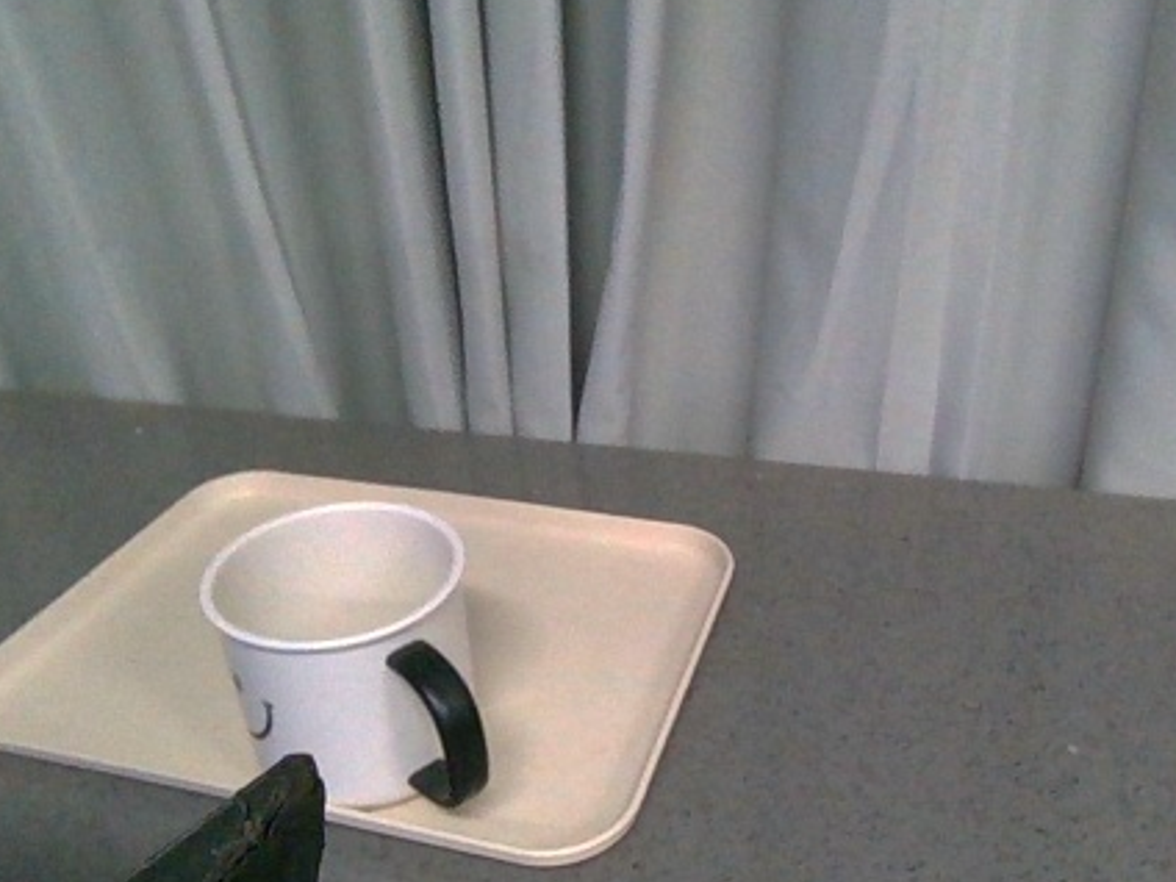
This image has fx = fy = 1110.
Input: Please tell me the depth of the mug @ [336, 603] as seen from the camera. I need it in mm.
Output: 454
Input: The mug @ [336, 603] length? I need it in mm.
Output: 119
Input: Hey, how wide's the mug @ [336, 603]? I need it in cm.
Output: 8.2
